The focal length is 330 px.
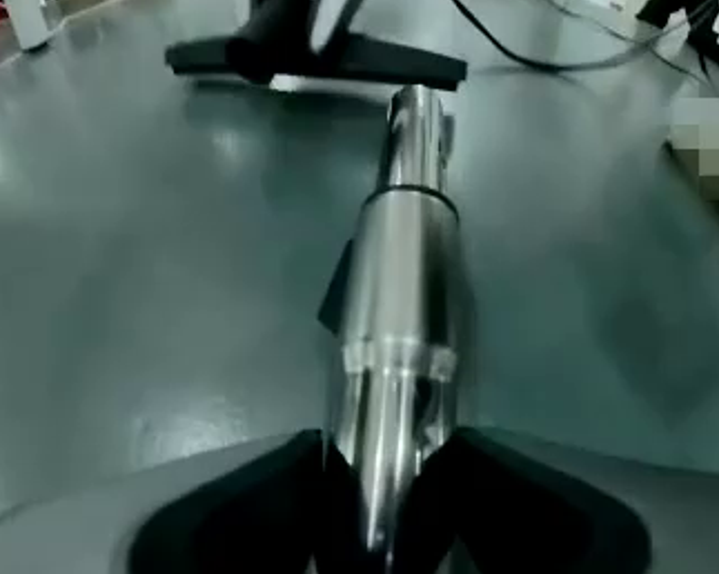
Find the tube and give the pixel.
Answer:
[401,288]

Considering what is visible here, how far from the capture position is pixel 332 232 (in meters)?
0.206

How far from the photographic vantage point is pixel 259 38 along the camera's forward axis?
18.0 cm

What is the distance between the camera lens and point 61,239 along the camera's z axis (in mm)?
198

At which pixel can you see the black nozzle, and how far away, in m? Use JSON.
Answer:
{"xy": [270, 41], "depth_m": 0.184}

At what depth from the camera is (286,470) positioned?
67 millimetres

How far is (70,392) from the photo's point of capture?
147 mm

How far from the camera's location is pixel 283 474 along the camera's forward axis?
66 millimetres
